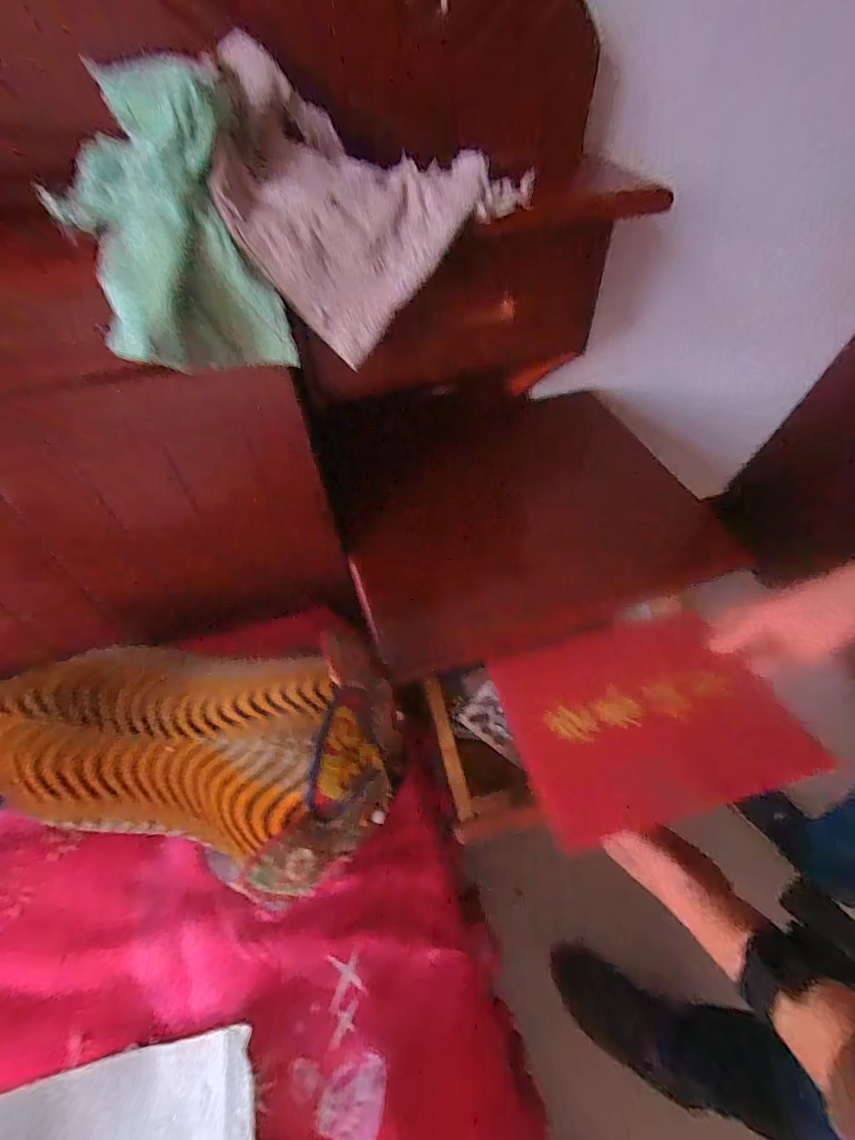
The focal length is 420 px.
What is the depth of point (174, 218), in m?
0.208
